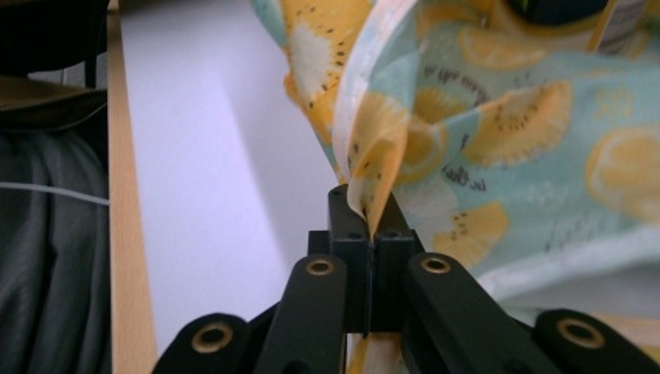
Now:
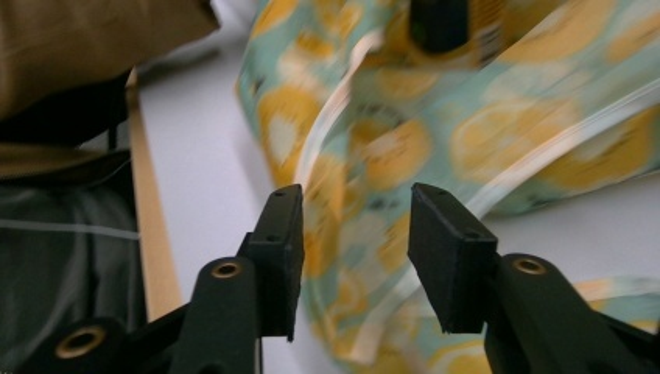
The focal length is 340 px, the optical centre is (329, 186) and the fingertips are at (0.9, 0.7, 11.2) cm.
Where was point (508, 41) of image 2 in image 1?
[644, 22]
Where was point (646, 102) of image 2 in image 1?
out of view
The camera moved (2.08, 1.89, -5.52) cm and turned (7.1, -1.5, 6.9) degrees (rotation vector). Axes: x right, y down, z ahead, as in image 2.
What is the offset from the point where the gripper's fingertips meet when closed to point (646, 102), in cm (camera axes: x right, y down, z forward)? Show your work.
In image 1: out of view, so can't triangulate
Estimated depth ≈ 13.3 cm
Right of the camera = (x − centre x) × depth / focal length = (646 − 329) × 13.3 / 340 = 12.4 cm
Down from the camera = (y − centre y) × depth / focal length = (102 − 186) × 13.3 / 340 = -3.3 cm
Offset = (right, down, depth) − fingertips = (12.4, -3.3, 13.3) − (0.9, 0.7, 11.2) = (11.5, -4.0, 2.1) cm
Between the fingers? no
